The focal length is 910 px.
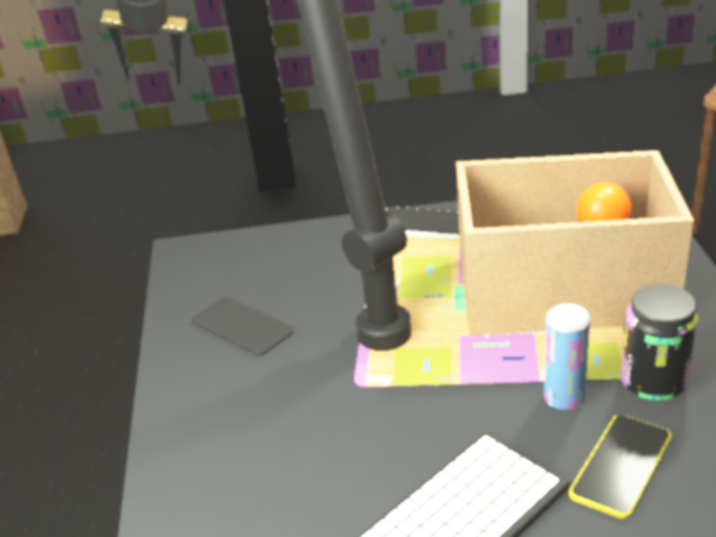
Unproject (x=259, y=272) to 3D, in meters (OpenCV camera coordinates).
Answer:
(-0.152, 0.007, 1.465)

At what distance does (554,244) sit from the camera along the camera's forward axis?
118.7cm

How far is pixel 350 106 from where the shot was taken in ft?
3.640

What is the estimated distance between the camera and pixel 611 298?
48.51 inches

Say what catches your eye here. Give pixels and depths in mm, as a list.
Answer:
- phone [243, 326]: 1337 mm
- can [567, 357]: 1079 mm

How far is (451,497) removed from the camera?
1.011 meters

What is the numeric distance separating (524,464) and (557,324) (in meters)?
0.170

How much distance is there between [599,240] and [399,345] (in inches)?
12.19

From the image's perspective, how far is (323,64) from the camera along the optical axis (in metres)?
1.087

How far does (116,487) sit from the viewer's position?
7.240 feet

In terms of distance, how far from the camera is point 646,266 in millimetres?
1201

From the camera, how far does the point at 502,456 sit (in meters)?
1.058

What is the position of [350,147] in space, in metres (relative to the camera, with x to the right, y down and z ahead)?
(-0.007, -0.147, 1.129)
